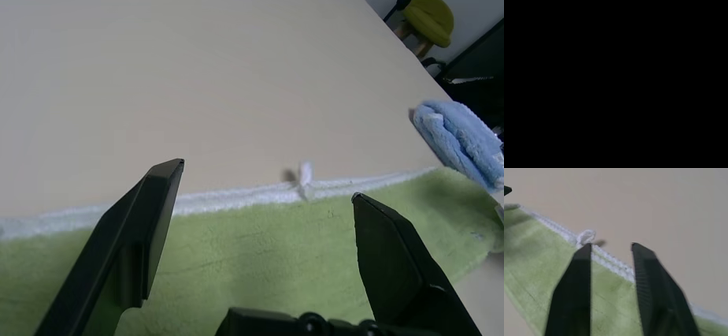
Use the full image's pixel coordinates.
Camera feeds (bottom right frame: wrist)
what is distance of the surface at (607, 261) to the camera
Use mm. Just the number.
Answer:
276
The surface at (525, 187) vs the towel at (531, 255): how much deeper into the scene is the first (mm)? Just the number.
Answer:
153
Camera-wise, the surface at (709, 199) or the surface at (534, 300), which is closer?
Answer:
surface at (534, 300)
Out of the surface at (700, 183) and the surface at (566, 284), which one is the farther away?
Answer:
surface at (700, 183)
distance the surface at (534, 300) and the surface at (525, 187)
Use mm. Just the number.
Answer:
304
